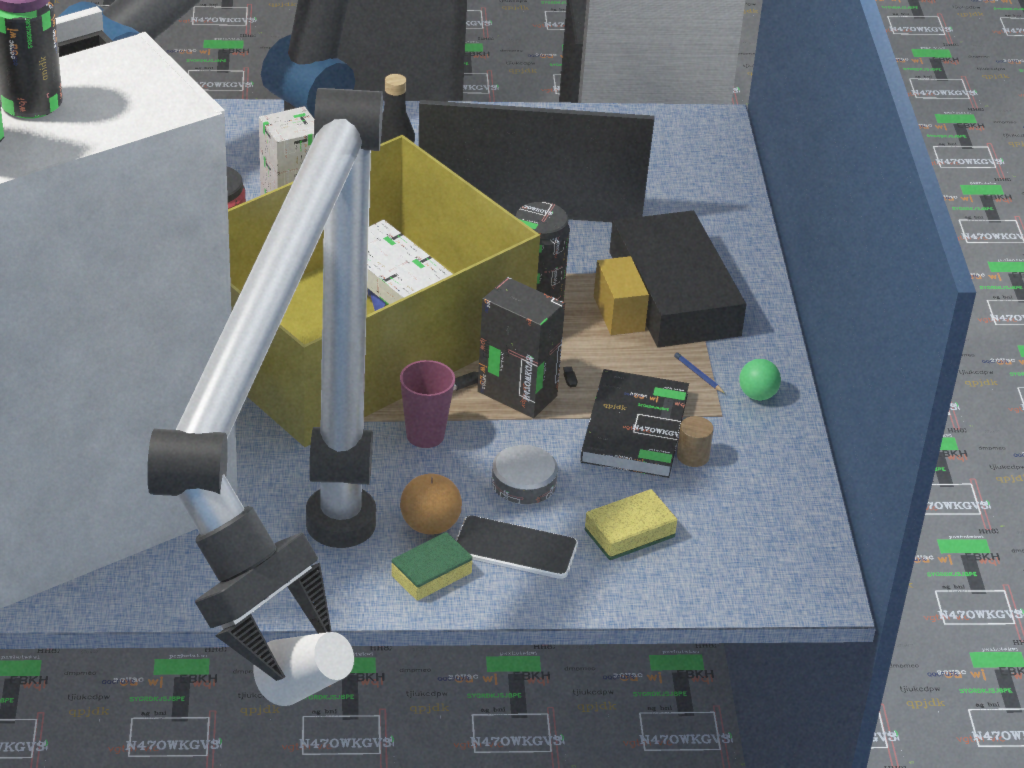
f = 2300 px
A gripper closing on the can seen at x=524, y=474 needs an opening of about 0.3 ft.
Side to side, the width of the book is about 0.4 ft.
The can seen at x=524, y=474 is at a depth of 9.7 ft.
